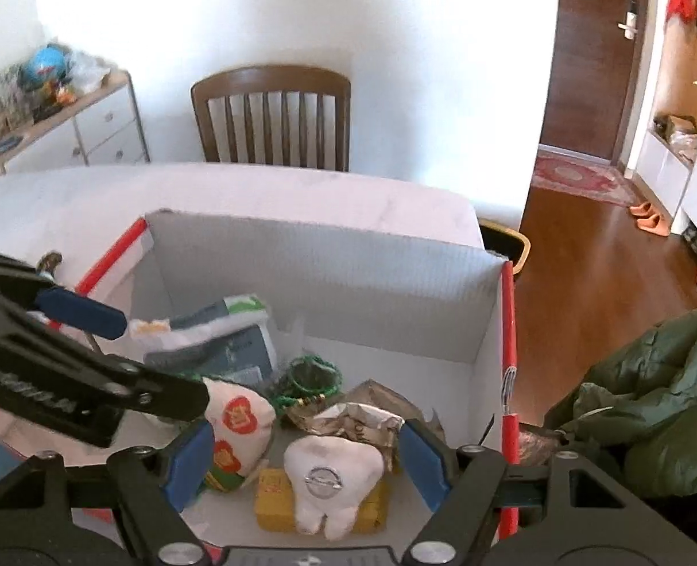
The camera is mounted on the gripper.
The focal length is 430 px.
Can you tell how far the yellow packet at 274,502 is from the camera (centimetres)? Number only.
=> 21.7
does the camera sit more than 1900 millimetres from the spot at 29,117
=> No
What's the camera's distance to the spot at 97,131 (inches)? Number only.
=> 41.9
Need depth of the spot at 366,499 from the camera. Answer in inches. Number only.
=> 8.6
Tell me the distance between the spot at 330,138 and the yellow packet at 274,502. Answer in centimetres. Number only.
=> 106.1
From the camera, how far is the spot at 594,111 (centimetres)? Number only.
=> 233.4
